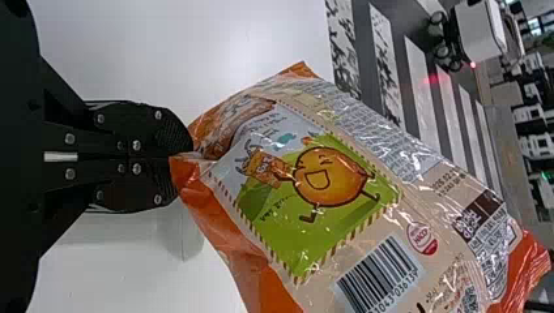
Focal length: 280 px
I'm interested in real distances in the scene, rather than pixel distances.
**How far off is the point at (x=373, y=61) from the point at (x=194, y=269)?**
around 2.52 m

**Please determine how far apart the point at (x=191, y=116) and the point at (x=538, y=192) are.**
around 9.01 m

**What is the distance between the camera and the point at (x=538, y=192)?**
around 6.74 m

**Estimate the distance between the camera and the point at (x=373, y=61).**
around 2.47 m

